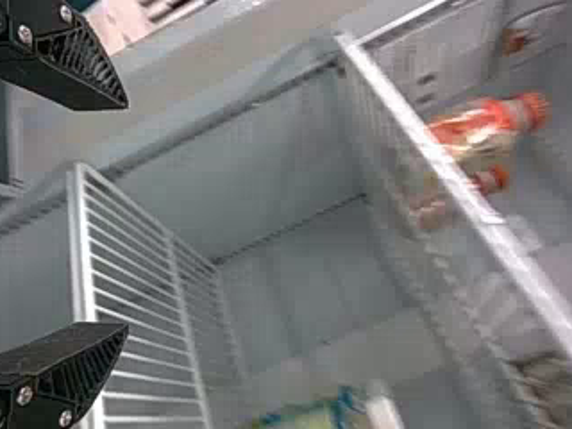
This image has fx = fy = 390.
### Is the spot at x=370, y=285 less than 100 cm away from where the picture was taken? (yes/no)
yes

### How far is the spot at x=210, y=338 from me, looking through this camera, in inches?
Around 21.8 in.

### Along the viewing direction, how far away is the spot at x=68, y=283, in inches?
Estimated at 21.8 in.

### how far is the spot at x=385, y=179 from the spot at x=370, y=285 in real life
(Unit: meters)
Straight line: 0.222 m.

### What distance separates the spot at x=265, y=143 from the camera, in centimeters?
Somewhere near 46.5 cm.

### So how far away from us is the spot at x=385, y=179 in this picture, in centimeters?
I'd estimate 44.4 cm.

